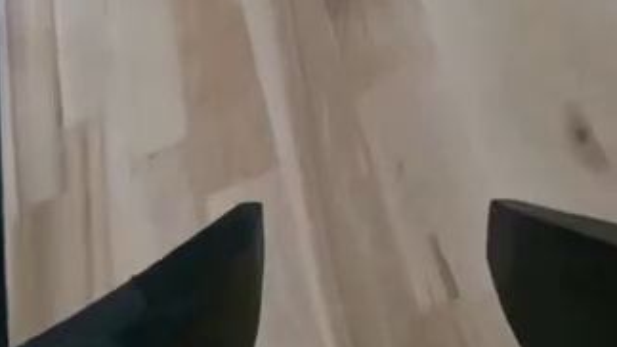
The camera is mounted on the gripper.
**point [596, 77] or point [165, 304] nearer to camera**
Point [165, 304].

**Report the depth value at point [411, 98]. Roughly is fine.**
27 centimeters.

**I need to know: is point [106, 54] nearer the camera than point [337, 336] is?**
No.

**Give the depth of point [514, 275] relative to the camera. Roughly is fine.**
10 centimeters.

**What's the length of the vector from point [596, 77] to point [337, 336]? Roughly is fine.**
15 centimeters.

